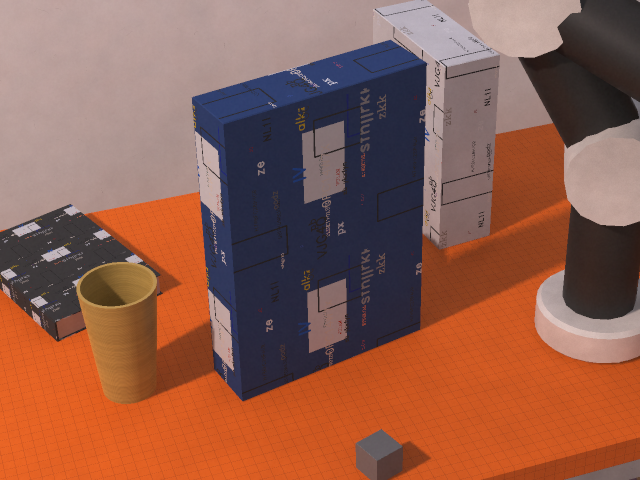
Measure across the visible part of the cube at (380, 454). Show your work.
Real span ≈ 3.8 cm
Edge pixels: (356, 454), (402, 454)
Span in pixels = 402 − 356 = 46 px
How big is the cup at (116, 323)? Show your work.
Real span ≈ 12.4 cm
Edge pixels: (116, 262), (116, 402)
Span in pixels = 402 − 262 = 140 px
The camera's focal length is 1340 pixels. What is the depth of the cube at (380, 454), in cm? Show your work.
Depth = focal length × real span ÷ span in pixels = 1340 × 3.8 ÷ 46 = 110.7 cm
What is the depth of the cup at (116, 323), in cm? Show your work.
Depth = focal length × real span ÷ span in pixels = 1340 × 12.4 ÷ 140 = 118.7 cm
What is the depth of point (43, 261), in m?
1.333
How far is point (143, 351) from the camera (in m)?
1.156
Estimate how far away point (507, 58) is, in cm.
170.7
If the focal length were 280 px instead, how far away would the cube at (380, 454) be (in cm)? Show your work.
Depth = focal length × real span ÷ span in pixels = 280 × 3.8 ÷ 46 = 23.1 cm
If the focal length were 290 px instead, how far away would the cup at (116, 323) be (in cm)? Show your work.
Depth = focal length × real span ÷ span in pixels = 290 × 12.4 ÷ 140 = 25.7 cm
